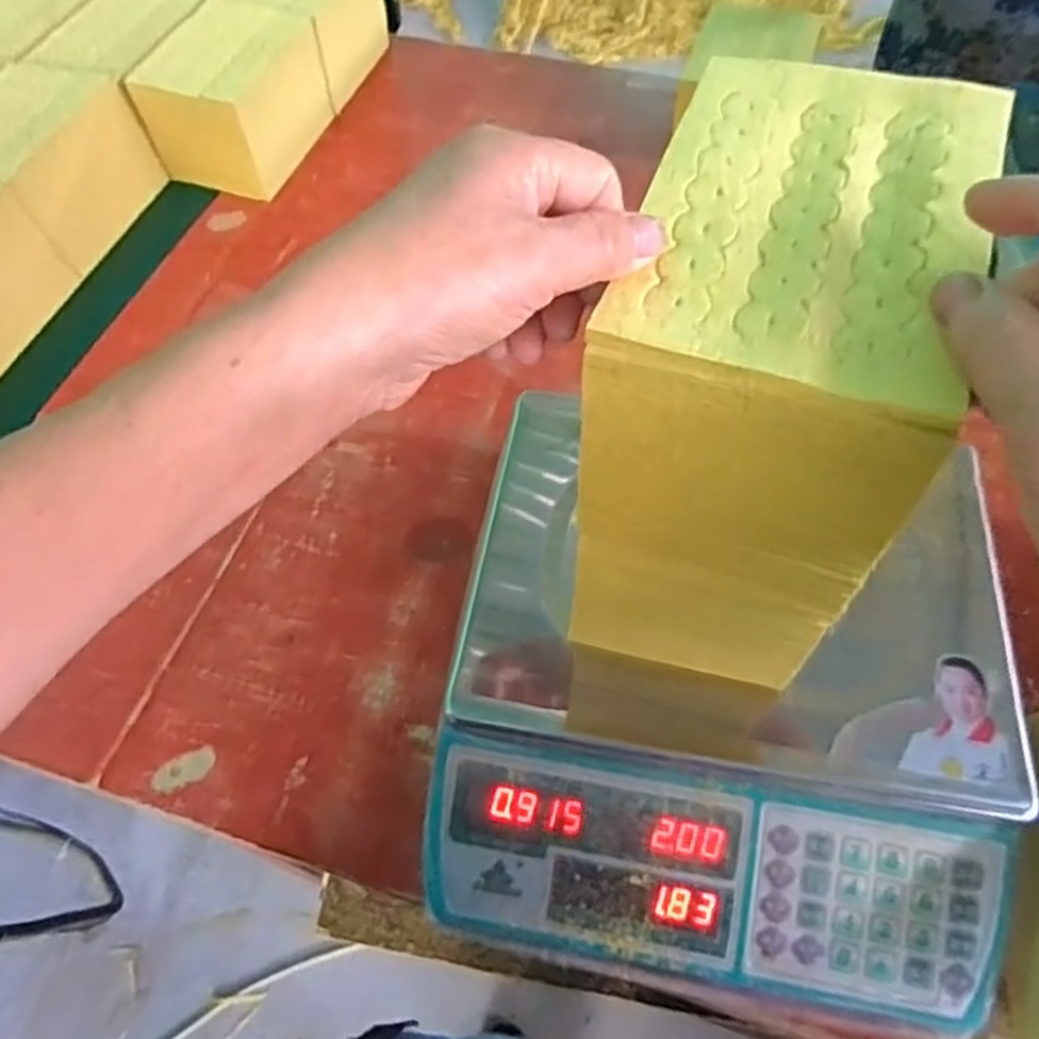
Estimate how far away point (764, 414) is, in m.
0.298
